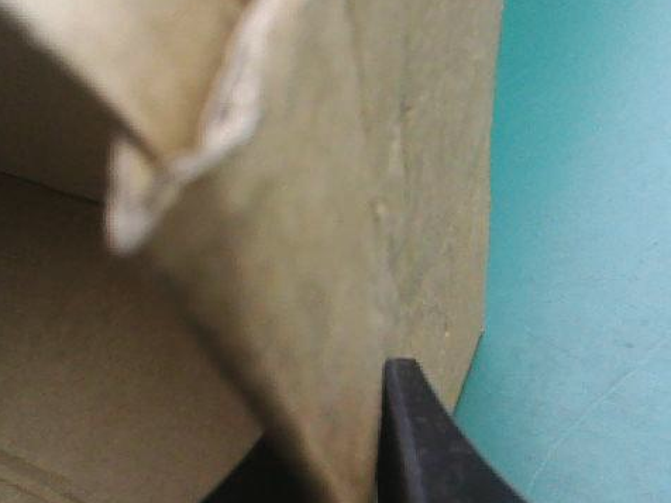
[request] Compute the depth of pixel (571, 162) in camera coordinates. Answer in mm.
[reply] 260
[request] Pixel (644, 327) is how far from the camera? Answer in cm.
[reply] 21.9
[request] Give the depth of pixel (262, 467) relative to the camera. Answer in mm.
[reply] 85
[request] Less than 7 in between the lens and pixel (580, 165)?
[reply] no
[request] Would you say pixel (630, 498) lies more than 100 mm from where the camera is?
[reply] yes
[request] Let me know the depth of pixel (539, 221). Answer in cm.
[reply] 24.9
